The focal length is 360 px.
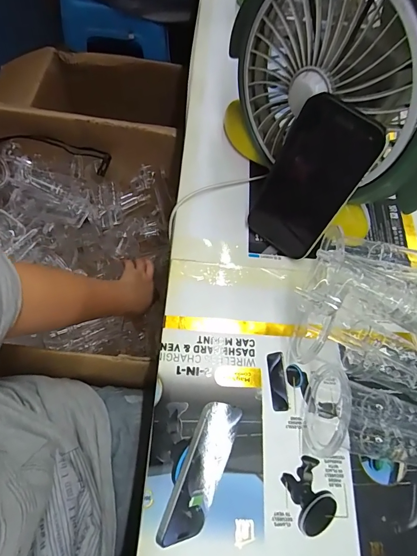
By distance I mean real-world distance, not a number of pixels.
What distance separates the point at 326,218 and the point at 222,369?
17.6 centimetres

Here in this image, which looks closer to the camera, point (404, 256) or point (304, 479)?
point (304, 479)

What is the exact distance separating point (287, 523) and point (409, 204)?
297 millimetres

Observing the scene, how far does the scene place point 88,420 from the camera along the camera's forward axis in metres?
0.41

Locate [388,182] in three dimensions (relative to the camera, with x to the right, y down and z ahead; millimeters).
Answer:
(159, -84, 314)

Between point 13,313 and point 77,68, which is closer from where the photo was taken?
point 13,313

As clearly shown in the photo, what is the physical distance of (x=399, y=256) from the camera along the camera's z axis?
0.34 meters

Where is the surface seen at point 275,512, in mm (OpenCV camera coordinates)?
(54, 190, 289)

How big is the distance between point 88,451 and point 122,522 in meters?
0.09

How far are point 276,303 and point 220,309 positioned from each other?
58 millimetres

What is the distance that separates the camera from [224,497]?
292mm

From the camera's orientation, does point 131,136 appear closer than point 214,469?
No

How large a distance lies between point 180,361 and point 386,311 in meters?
0.20

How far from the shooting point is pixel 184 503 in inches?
11.32

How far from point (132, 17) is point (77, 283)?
90.3 cm

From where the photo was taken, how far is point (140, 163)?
678 millimetres

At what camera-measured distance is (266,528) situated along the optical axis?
11.19 inches

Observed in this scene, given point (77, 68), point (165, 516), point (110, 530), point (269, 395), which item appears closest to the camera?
point (165, 516)

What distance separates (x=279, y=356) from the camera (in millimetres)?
343

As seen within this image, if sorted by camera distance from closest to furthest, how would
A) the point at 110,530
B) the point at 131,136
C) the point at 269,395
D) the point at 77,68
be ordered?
the point at 269,395, the point at 110,530, the point at 131,136, the point at 77,68

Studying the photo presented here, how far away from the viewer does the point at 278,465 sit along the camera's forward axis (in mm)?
303

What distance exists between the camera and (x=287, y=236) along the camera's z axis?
0.38m

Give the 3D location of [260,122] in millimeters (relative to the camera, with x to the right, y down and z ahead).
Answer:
(57, -171, 392)
